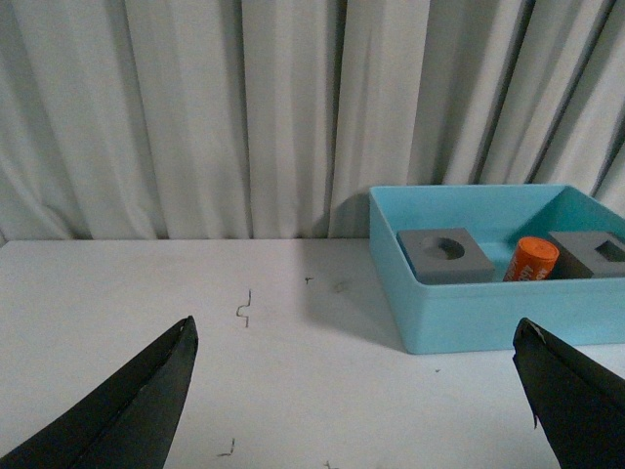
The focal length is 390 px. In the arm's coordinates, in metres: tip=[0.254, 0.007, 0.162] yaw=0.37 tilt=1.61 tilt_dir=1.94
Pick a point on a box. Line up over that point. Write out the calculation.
Box: pixel (488, 312)
Spot straight below the gripper: below the picture
Error right in the picture ≈ 0.177 m
Error up in the picture ≈ 0.234 m
Picture right, in the arm's axes = (cos(yaw), sin(yaw)) = (cos(0.37), sin(0.37)) = (0.932, 0.362)
Picture up, in the arm's axes = (-sin(yaw), cos(yaw)) = (-0.362, 0.932)
Move = error right × picture right + error up × picture up = 0.177 × (0.932, 0.362) + 0.234 × (-0.362, 0.932) = (0.080, 0.282) m
Target = tip + move = (0.254, 0.007) + (0.080, 0.282) = (0.334, 0.289) m
Distance to move = √(0.080² + 0.282²) = 0.293 m
Lined up already (within 0.02 m)? 0.293 ≥ 0.02, so no
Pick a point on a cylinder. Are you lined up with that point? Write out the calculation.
Cylinder: pixel (532, 259)
Spot straight below the gripper: below the picture
Error right in the picture ≈ 0.249 m
Error up in the picture ≈ 0.299 m
Picture right, in the arm's axes = (cos(yaw), sin(yaw)) = (cos(0.37), sin(0.37)) = (0.932, 0.362)
Picture up, in the arm's axes = (-sin(yaw), cos(yaw)) = (-0.362, 0.932)
Move = error right × picture right + error up × picture up = 0.249 × (0.932, 0.362) + 0.299 × (-0.362, 0.932) = (0.124, 0.369) m
Target = tip + move = (0.254, 0.007) + (0.124, 0.369) = (0.378, 0.376) m
Distance to move = √(0.124² + 0.369²) = 0.389 m
Lined up (within 0.02 m)? 0.389 ≥ 0.02, so no
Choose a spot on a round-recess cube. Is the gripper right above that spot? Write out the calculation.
Round-recess cube: pixel (445, 255)
Spot straight below the gripper: below the picture
Error right in the picture ≈ 0.159 m
Error up in the picture ≈ 0.324 m
Picture right, in the arm's axes = (cos(yaw), sin(yaw)) = (cos(0.37), sin(0.37)) = (0.932, 0.362)
Picture up, in the arm's axes = (-sin(yaw), cos(yaw)) = (-0.362, 0.932)
Move = error right × picture right + error up × picture up = 0.159 × (0.932, 0.362) + 0.324 × (-0.362, 0.932) = (0.031, 0.360) m
Target = tip + move = (0.254, 0.007) + (0.031, 0.360) = (0.285, 0.367) m
Distance to move = √(0.031² + 0.360²) = 0.361 m
Lined up (within 0.02 m)? 0.361 ≥ 0.02, so no
